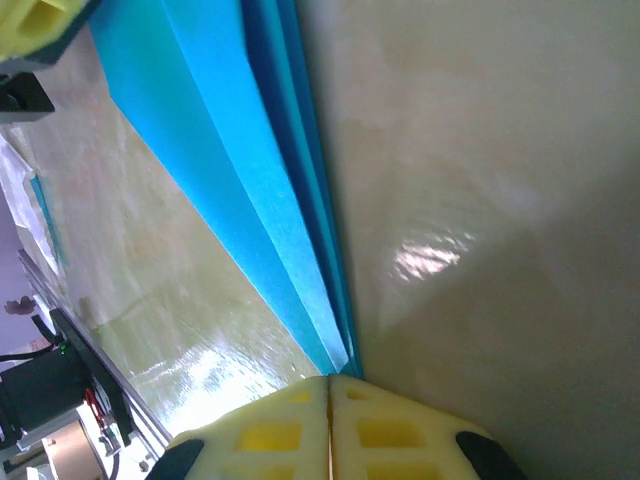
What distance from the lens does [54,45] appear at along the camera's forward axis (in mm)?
102

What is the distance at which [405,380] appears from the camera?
77 mm

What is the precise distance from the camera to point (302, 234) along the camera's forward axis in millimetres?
83

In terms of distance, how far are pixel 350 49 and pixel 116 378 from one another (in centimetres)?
34.3

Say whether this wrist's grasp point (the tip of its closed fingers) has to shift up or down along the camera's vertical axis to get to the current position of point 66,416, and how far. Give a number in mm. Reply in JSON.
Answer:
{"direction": "down", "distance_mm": 133}

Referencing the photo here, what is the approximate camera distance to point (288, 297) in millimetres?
96

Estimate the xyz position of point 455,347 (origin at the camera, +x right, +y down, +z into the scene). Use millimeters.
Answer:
(22, 18, 66)

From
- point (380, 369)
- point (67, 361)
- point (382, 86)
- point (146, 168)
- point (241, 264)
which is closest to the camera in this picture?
point (382, 86)

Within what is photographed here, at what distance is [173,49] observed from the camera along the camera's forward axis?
3.86 inches

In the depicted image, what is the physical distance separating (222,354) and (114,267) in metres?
0.108

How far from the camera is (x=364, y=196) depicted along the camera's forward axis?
0.070 meters

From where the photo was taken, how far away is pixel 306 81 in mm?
70

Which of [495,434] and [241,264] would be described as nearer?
[495,434]

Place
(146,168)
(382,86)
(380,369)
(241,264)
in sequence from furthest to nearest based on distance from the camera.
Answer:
(146,168) → (241,264) → (380,369) → (382,86)

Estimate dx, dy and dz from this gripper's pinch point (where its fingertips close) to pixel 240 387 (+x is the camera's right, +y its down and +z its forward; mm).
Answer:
(-31, 15, 44)

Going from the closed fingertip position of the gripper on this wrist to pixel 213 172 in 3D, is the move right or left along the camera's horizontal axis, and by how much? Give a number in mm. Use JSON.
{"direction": "left", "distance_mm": 31}

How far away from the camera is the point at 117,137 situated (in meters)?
0.146

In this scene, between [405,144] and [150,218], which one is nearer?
[405,144]

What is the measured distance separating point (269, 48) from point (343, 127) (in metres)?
0.022

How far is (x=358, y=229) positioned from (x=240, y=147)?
3.6 cm

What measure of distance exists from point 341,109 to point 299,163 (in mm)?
15

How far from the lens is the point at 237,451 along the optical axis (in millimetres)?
62

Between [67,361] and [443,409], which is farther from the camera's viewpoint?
[67,361]

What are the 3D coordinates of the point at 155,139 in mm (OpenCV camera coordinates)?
(-53, -32, 122)

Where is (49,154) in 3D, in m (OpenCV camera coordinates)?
(-0.169, -0.053, 0.238)

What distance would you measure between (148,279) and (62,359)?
0.278 metres

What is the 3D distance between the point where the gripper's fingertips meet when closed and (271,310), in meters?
0.026
